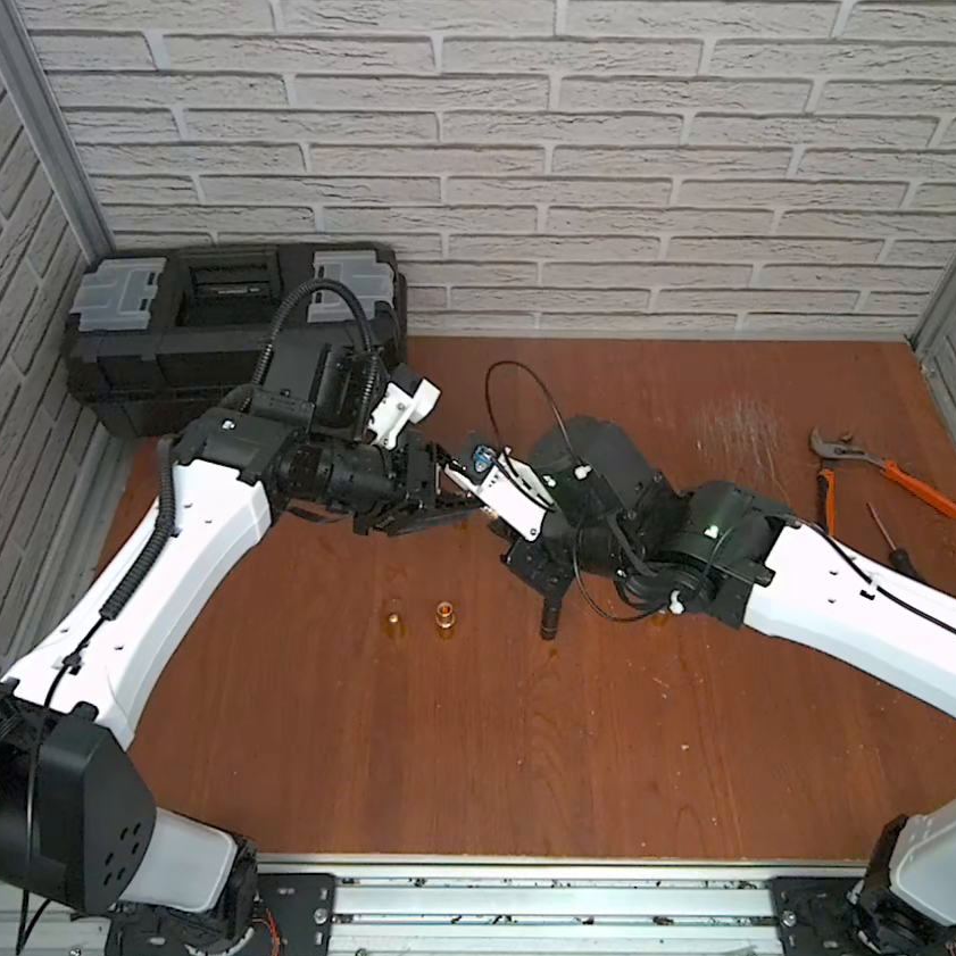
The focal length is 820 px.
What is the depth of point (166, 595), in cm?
47.4
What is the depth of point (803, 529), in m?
0.513
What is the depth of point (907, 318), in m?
1.248
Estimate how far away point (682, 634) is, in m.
0.936
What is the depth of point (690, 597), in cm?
50.7
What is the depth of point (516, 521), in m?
0.646
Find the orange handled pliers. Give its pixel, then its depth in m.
(825, 452), 1.089 m
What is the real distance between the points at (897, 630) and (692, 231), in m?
0.772
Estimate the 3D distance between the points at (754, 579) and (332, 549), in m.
0.621
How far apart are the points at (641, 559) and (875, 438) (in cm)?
71.0
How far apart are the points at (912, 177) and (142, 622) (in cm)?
104.6
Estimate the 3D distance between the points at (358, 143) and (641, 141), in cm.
35.5
